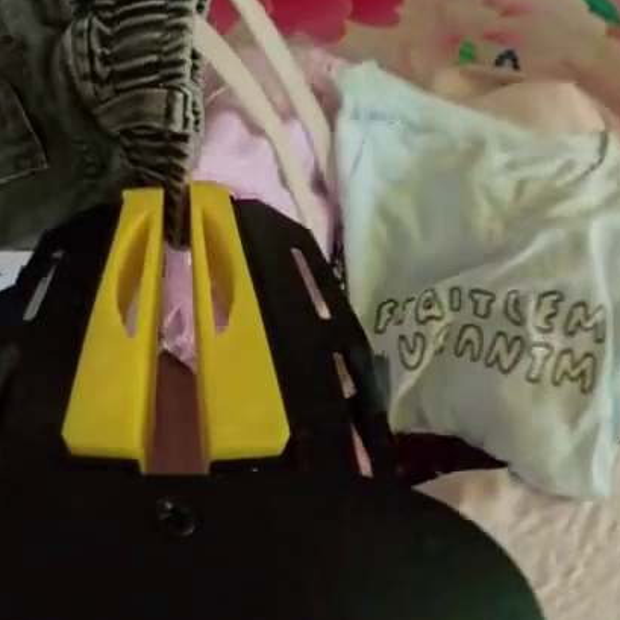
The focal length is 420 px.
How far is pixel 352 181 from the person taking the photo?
293 millimetres

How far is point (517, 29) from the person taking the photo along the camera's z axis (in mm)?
518

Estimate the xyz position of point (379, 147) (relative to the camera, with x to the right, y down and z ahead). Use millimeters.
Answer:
(55, -113, 299)

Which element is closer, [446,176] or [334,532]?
[334,532]

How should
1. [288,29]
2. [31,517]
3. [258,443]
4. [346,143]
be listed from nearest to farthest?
1. [31,517]
2. [258,443]
3. [346,143]
4. [288,29]

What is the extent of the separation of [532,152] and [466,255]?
0.302 feet

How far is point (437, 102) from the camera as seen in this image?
305 mm

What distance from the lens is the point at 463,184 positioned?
0.29 m

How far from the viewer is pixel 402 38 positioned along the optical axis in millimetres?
526

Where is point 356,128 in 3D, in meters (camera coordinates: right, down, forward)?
(0.038, -0.123, 0.282)

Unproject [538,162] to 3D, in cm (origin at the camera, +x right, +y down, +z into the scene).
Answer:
(17.0, -9.1, 28.1)

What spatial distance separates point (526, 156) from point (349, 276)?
0.16 meters

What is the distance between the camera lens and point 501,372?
0.957ft

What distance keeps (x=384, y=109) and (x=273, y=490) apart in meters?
0.29

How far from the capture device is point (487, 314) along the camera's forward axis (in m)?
0.29

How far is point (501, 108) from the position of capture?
322 millimetres

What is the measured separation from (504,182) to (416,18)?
1.361 ft

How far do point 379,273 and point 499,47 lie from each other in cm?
42.9

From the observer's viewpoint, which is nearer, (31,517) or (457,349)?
(31,517)

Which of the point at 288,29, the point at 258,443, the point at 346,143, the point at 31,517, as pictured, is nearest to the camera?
the point at 31,517

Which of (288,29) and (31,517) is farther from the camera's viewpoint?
(288,29)

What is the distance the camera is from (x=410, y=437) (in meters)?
0.35

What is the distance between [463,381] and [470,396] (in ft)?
0.04
